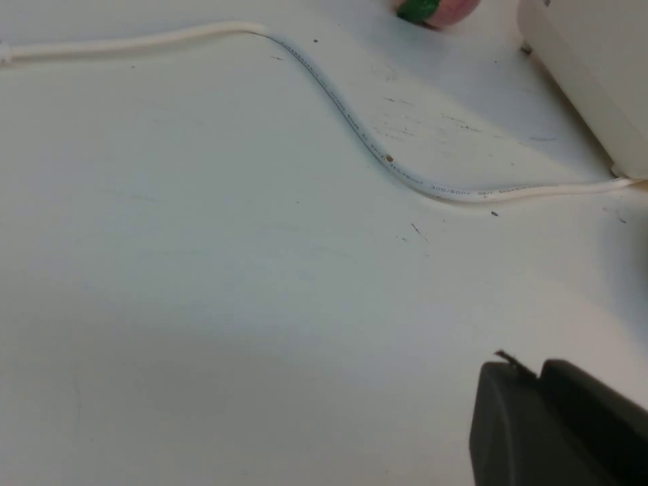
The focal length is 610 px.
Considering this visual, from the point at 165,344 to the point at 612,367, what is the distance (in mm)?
203

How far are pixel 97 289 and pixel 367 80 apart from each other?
24.3 centimetres

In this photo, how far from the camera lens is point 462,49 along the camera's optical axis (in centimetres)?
48.9

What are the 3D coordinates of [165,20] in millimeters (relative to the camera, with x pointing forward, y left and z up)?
(363, 95, 133)

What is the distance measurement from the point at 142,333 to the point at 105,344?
13mm

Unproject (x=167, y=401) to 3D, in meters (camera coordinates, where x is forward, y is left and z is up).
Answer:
(0.195, 0.051, -0.051)

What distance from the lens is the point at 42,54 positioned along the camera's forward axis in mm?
294

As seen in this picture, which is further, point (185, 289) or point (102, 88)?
point (102, 88)

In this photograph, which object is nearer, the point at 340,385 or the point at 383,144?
the point at 340,385

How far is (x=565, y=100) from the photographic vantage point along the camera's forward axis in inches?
19.33

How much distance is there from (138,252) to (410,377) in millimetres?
116

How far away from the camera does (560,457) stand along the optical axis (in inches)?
3.45

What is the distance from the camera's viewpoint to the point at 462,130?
394 mm

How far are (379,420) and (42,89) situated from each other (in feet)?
0.693

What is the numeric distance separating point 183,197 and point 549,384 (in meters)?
0.190

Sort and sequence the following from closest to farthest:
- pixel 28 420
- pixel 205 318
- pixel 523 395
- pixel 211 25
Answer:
1. pixel 523 395
2. pixel 28 420
3. pixel 205 318
4. pixel 211 25

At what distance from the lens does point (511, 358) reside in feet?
0.869

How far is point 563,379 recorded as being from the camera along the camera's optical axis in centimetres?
10.8

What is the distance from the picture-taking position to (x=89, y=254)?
0.224 m

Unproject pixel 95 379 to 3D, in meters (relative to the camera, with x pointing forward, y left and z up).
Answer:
(0.191, 0.073, -0.044)

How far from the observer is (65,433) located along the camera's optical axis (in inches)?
6.96

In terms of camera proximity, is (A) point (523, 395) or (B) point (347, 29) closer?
(A) point (523, 395)

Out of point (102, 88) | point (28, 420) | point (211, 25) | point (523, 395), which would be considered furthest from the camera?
point (211, 25)
